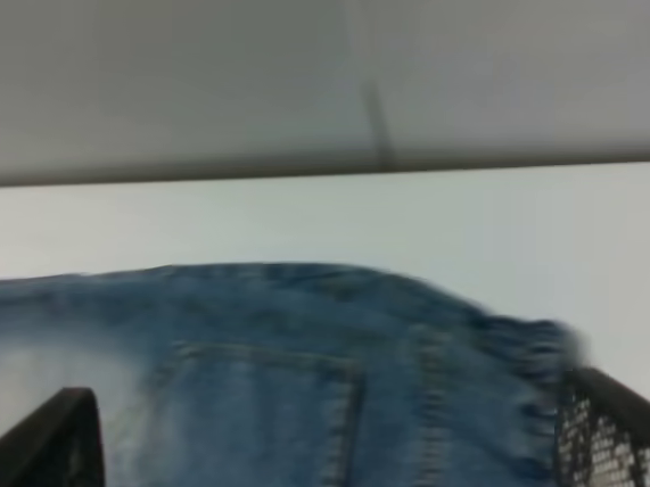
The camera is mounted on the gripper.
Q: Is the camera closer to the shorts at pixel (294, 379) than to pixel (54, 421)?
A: Nope
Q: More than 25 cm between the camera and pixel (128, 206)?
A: Yep
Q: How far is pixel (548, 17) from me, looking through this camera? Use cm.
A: 31 cm
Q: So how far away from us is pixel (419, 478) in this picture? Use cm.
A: 34 cm
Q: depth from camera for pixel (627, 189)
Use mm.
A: 385 mm
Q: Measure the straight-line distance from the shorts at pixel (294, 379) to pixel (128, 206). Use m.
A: 0.17 m
